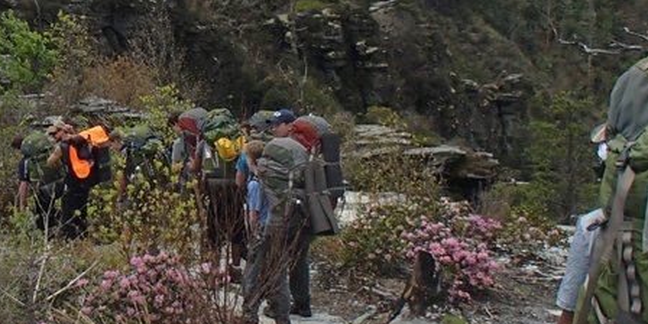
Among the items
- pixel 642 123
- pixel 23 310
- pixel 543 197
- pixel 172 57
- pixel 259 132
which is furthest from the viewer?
pixel 543 197

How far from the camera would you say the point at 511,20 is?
61.0m

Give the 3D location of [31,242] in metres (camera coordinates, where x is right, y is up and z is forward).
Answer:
(-1.69, -0.47, 4.82)

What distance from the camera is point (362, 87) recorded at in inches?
1368

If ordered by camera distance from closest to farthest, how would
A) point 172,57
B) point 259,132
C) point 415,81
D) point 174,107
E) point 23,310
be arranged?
point 23,310
point 259,132
point 174,107
point 172,57
point 415,81

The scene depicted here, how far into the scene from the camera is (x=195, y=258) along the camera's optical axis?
5109 mm

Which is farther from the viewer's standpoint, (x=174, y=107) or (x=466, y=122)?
(x=466, y=122)

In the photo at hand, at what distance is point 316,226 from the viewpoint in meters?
5.63

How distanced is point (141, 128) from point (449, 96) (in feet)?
107

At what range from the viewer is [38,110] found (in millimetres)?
12144

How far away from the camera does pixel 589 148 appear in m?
29.5

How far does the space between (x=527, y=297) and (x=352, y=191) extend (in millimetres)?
2717

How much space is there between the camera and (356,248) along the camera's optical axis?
25.5 ft

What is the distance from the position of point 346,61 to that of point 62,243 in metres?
29.3

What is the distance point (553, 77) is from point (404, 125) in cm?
4165

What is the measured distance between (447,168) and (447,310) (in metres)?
7.13

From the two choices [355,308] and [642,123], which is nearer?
[642,123]

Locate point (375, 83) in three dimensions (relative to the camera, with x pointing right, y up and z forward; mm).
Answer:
(2003, 3194, 35102)

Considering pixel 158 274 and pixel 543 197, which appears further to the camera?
pixel 543 197

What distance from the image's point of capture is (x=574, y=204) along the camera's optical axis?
27.1 metres

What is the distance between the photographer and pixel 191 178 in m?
7.06

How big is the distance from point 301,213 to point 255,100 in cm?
2169

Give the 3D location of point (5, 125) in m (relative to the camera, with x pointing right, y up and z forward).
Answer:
(-4.28, 0.49, 11.08)
